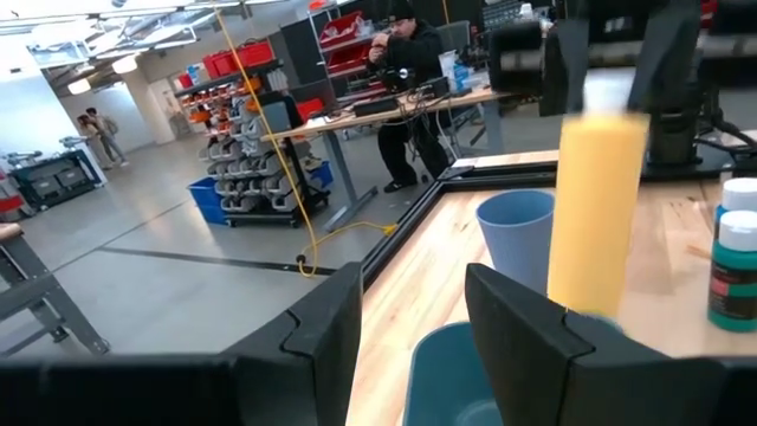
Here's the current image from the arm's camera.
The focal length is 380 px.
Looking at the image, how far left or right of the fingertips is the white cap @ x=737, y=238?
Answer: Right: 261 mm.
What's the z-distance of the white cap @ x=737, y=238 from the camera?
Answer: 290 mm.
up/down in my cam frame to face the small teal-banded bottle @ x=731, y=309
Answer: Down.
Tell me the distance from the camera to the blue cup @ x=513, y=214.
Answer: 423 mm.
please estimate depth for the small teal-banded bottle @ x=731, y=309
Answer: 310 mm.
Test item: indicate whether the small teal-banded bottle @ x=731, y=309 is located left or right of the gripper.
Answer: Right.
sideways offset the blue cup @ x=513, y=214 vs gripper
Answer: Right: 135 mm.
